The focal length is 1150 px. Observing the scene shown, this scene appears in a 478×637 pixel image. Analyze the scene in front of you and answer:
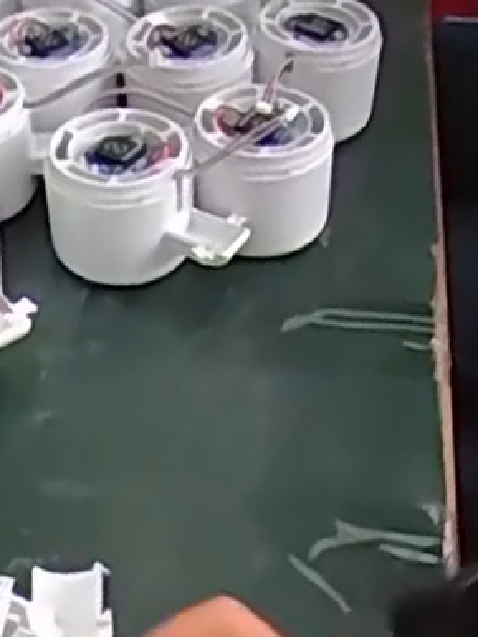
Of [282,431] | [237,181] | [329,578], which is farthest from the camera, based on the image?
[237,181]

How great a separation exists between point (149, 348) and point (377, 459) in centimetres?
9.7

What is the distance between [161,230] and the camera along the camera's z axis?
1.465 ft

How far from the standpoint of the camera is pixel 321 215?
489 millimetres

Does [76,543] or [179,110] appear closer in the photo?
[76,543]

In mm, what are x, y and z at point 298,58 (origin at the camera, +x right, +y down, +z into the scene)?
(26, -114, 507)

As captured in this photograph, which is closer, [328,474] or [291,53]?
[328,474]

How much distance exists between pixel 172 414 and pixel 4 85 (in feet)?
0.546

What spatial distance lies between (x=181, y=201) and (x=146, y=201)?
0.019m

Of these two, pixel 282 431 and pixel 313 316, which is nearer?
pixel 282 431

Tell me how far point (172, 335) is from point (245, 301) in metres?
0.034

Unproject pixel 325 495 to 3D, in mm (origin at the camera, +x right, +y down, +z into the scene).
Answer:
(29, 59, 388)

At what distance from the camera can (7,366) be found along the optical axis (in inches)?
17.01

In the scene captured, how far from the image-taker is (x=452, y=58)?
922 millimetres

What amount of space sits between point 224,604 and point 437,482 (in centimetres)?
13.1

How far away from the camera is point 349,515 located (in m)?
0.382

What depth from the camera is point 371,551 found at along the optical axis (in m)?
0.373

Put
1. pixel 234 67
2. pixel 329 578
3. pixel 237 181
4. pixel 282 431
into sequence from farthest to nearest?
pixel 234 67 → pixel 237 181 → pixel 282 431 → pixel 329 578

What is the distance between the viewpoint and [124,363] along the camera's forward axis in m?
0.430

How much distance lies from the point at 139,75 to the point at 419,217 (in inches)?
5.35

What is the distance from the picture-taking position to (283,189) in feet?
1.510

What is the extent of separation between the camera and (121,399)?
415 mm

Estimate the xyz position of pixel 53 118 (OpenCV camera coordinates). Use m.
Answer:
(-0.080, -0.086, 0.493)
